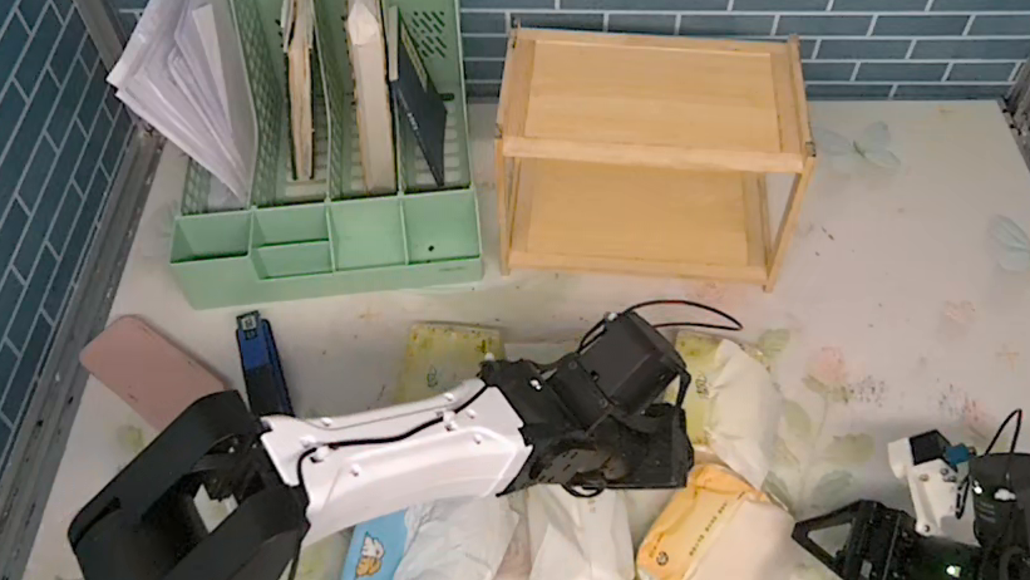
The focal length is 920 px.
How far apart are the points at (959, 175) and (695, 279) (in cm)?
40.5
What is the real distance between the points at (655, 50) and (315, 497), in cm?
64.8
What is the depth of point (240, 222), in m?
1.008
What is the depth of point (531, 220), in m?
1.090
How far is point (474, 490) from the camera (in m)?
0.588
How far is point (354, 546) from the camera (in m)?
0.820
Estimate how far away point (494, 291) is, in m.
1.054
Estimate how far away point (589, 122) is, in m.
0.929
